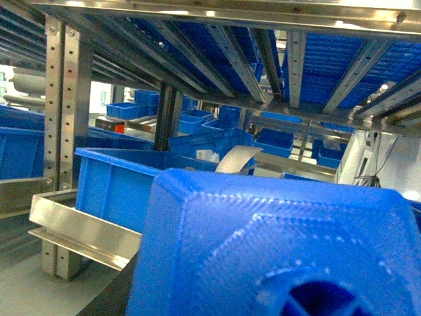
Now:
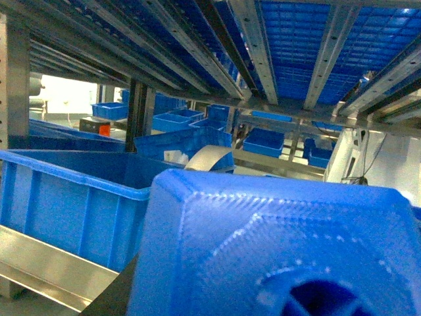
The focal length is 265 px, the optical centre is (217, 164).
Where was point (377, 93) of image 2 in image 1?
[397, 100]
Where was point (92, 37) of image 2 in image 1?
[142, 48]
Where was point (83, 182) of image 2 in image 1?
hidden
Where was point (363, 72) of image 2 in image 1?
[383, 82]
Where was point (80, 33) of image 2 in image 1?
[132, 45]
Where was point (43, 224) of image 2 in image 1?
[119, 210]
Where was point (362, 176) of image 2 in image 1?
[375, 175]
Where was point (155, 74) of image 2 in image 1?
[187, 79]
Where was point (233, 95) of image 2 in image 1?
[257, 98]
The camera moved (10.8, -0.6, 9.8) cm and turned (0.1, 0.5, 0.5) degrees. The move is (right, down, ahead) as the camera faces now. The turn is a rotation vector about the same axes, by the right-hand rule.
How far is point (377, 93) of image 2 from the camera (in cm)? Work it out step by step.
Match in image 1: (397, 100)
Lens distortion: small
Corrected for the turn = (397, 100) rotated by (-0.1, -0.5, -0.5) degrees = (393, 99)
Disparity in x = 393 - 377 = 16 px
Pixels from centre = 393 - 217 = 176 px
Depth = (focal length × move right - pixels from centre × move ahead) / disparity = (265 × 10.8 - 176 × 9.8) / 16 = (2862 - 1724.8) / 16 = 1137.2 / 16 = 71.1 cm
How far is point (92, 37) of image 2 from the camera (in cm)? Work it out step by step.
Match in image 1: (142, 48)
Lens distortion: small
Corrected for the turn = (142, 48) rotated by (-0.1, -0.5, -0.5) degrees = (139, 49)
Disparity in x = 139 - 92 = 47 px
Pixels from centre = 139 - 217 = -78 px
Depth = (focal length × move right - pixels from centre × move ahead) / disparity = (265 × 10.8 - (-78) × 9.8) / 47 = (2862 - (-764.4)) / 47 = 3626.4 / 47 = 77.2 cm
